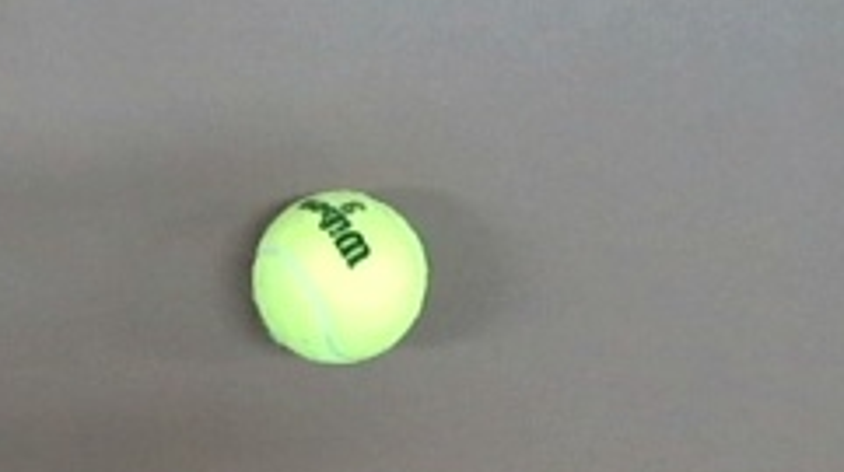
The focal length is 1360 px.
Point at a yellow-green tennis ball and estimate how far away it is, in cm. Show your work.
Pixel: (337, 281)
Edges: (253, 277), (425, 277)
Span in the image = 425 − 253 = 172 px
Real span ≈ 6.7 cm
Depth = focal length × real span ÷ span in the image = 1360 × 6.7 ÷ 172 = 53.0 cm
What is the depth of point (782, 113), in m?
0.548
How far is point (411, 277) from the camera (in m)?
0.520
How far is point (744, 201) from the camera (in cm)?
55.9
